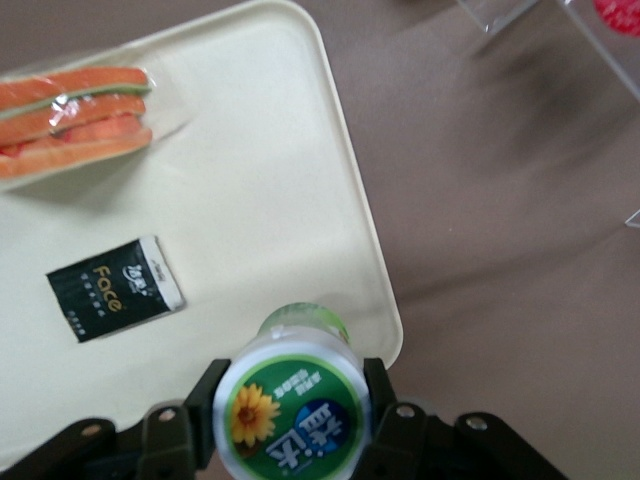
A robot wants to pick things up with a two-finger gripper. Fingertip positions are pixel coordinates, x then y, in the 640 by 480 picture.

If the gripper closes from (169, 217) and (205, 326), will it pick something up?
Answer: No

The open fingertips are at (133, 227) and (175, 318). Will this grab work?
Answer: Yes

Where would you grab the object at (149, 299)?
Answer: [[101, 237], [144, 332]]

